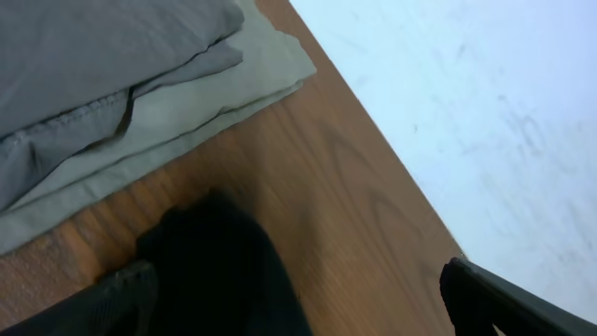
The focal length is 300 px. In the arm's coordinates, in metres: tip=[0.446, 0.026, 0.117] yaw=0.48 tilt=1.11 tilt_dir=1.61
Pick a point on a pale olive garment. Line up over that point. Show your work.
Pale olive garment: at (233, 84)
Going straight down, the gripper lands at: (163, 299)
Gap right in the image ≈ 0.016 m
Gap up in the image ≈ 0.164 m
Image right, in the arm's axes = (cos(yaw), sin(yaw)) = (cos(0.48), sin(0.48)) = (0.887, 0.462)
Image up, in the arm's axes = (-sin(yaw), cos(yaw)) = (-0.462, 0.887)
Move = gap right × image right + gap up × image up = 0.016 × (0.887, 0.462) + 0.164 × (-0.462, 0.887) = (-0.062, 0.153) m
Target = tip + move = (0.446, 0.026) + (-0.062, 0.153) = (0.384, 0.179) m
Length of the move = √((-0.062)² + 0.153²) = 0.165 m
Already lined up (within 0.02 m)? 0.165 ≥ 0.02, so no
